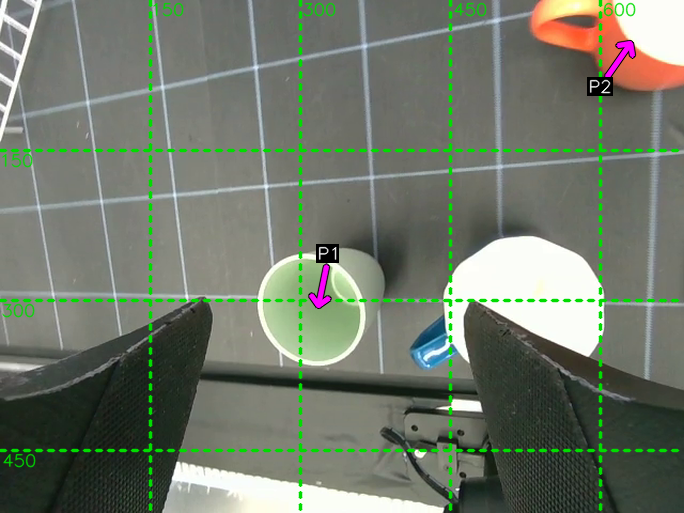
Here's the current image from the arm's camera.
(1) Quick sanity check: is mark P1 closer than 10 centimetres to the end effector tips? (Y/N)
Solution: N.
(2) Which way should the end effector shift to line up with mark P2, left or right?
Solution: Right.
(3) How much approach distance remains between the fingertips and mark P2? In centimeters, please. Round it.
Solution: 13 centimetres.
